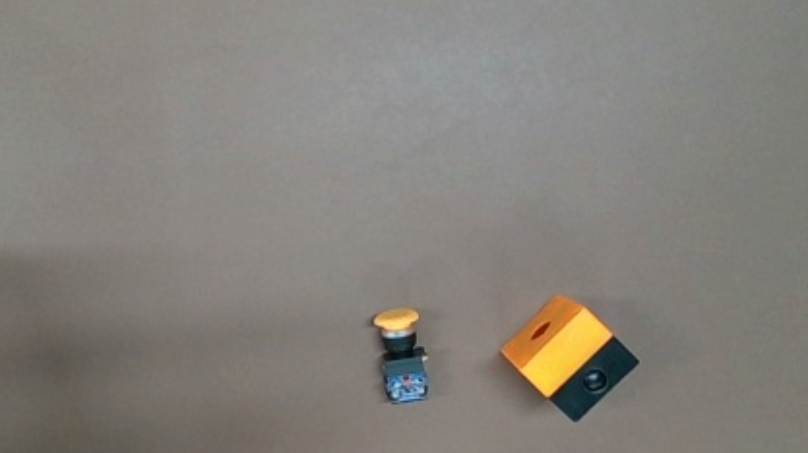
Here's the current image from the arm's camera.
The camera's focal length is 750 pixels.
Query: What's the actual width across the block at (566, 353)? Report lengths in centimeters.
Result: ~8.6 cm
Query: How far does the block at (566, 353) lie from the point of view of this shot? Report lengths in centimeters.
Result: ~58.6 cm
